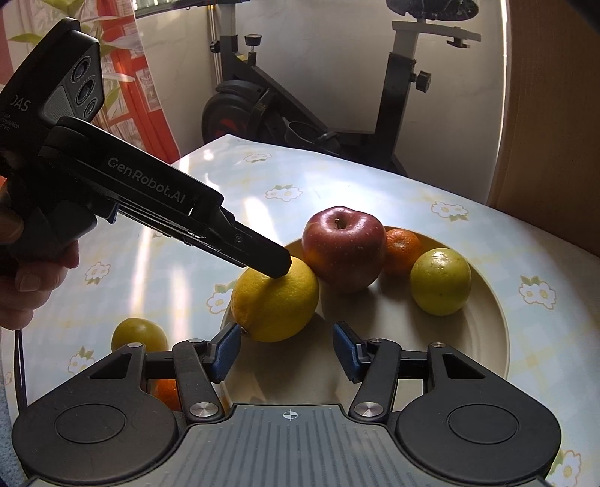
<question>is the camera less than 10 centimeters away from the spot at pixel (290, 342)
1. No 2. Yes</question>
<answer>1</answer>
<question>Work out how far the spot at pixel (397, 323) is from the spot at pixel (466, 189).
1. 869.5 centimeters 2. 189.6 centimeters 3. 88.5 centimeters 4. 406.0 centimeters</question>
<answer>3</answer>
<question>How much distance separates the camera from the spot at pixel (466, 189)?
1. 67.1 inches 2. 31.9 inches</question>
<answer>2</answer>
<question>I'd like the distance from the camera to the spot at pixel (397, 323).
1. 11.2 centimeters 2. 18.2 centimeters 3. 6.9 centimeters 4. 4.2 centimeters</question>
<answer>2</answer>
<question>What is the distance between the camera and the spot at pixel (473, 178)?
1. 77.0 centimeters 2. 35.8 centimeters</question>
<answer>1</answer>
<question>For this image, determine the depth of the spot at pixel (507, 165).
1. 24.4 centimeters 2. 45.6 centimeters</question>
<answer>1</answer>
